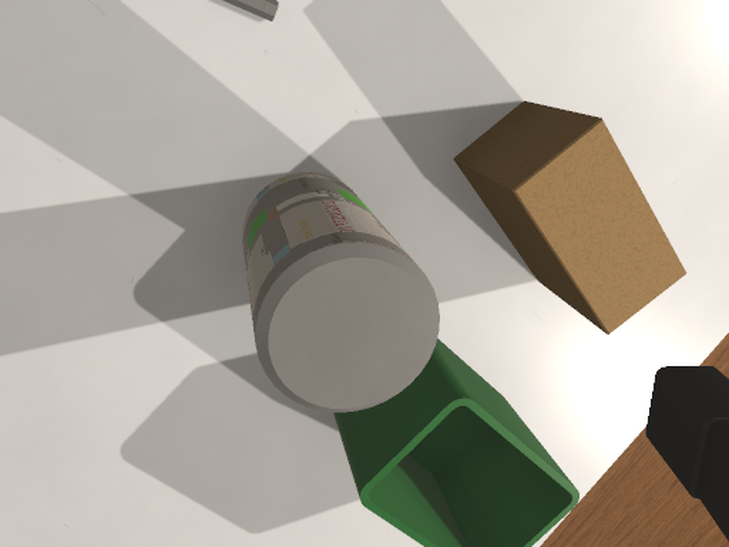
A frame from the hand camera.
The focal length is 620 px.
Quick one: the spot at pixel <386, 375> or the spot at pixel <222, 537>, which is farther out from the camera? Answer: the spot at pixel <222, 537>
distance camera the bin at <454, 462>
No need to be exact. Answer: 0.39 meters
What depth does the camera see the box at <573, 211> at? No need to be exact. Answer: 0.27 meters
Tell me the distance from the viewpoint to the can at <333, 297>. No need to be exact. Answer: 0.21 meters
